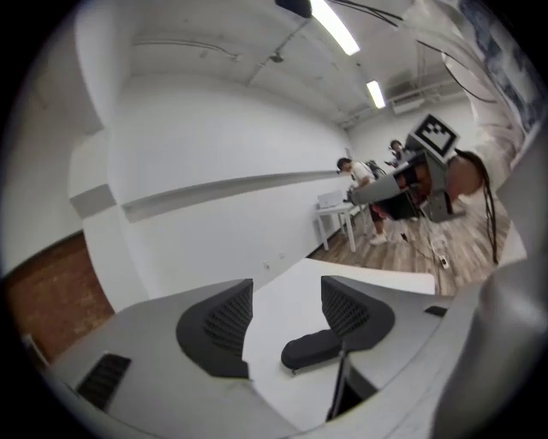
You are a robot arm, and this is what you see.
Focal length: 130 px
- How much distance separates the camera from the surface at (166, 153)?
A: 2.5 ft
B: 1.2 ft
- A
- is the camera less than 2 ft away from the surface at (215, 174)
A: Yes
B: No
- B
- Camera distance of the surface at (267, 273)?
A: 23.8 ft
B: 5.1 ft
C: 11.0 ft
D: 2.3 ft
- B
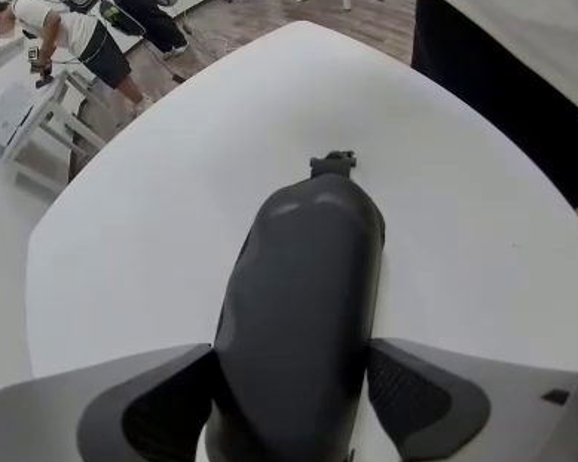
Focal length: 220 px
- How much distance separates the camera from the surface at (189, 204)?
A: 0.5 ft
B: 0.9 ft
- B
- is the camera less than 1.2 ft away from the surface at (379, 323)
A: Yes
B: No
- A
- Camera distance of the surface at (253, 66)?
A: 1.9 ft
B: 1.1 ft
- B
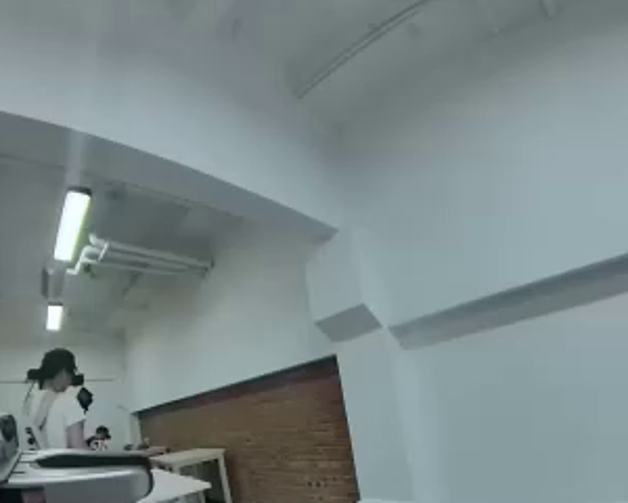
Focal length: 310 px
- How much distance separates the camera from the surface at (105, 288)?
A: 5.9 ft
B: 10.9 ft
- B
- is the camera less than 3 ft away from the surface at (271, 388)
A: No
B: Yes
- A
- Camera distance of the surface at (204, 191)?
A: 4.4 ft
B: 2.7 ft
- A
